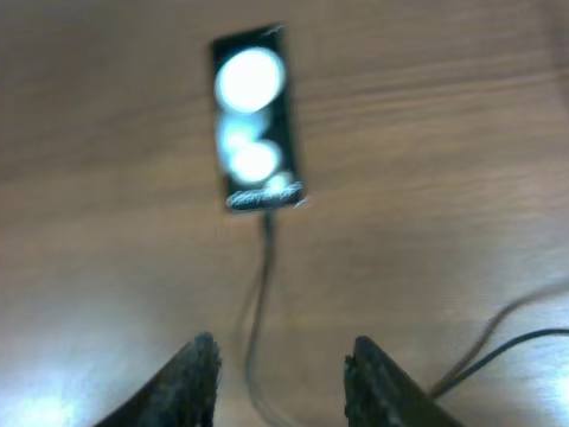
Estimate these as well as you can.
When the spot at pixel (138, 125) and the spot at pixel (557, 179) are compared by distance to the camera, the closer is the spot at pixel (557, 179).
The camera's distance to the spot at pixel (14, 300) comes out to 38.8 cm.
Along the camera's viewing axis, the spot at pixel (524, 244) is 29.8 cm out.
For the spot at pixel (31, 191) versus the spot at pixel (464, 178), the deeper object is the spot at pixel (31, 191).
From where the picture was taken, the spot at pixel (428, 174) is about 31.7 cm away.
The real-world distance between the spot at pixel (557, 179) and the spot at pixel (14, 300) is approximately 50.9 cm.
